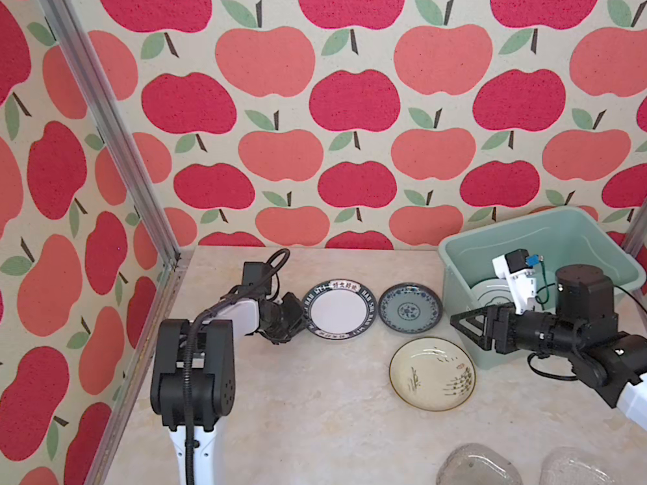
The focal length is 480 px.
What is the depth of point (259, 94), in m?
0.96
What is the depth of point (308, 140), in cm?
103.6
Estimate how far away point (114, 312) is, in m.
1.02
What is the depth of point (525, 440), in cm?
92.2
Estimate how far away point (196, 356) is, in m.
0.65
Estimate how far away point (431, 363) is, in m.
1.02
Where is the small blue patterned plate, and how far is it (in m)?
(410, 308), 1.116 m
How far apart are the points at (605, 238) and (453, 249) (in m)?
0.32
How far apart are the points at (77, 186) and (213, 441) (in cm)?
60.7
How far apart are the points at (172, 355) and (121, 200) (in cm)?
62.6
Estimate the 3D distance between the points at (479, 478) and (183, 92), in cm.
94.0
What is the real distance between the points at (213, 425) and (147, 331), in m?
0.65
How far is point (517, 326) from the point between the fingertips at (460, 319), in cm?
10.7
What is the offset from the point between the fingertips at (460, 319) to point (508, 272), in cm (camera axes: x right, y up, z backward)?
5.6, 7.0, 7.0
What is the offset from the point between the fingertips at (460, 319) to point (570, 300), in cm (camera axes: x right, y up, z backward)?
11.1, 2.9, 15.4
